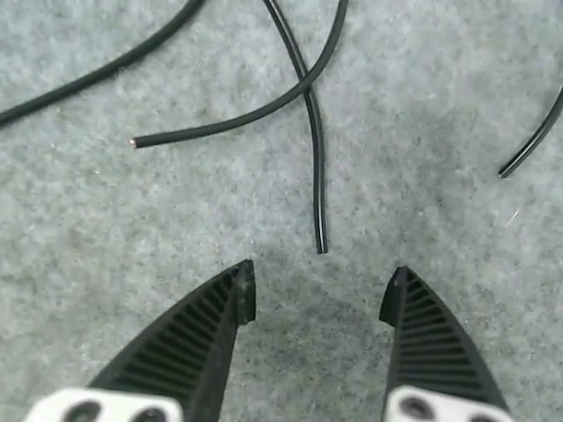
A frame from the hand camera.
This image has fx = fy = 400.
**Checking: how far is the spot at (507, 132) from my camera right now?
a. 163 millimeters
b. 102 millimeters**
a

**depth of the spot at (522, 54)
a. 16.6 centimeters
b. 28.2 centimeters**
a

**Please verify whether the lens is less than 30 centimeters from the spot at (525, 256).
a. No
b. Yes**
b

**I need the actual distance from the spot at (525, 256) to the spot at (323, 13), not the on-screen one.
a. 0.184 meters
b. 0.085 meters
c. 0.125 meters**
c

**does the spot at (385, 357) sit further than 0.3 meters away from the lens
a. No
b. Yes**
a

